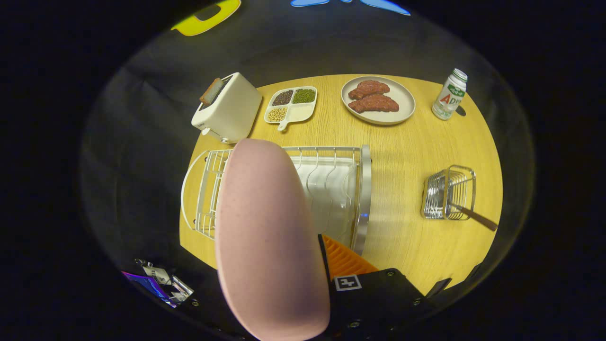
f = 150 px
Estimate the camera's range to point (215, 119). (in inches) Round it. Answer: around 13in
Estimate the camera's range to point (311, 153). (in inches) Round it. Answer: around 14in
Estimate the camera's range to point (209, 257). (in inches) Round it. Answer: around 15in
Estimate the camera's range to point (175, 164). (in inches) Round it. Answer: around 26in
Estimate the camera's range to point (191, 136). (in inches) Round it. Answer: around 29in
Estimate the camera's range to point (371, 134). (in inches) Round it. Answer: around 13in
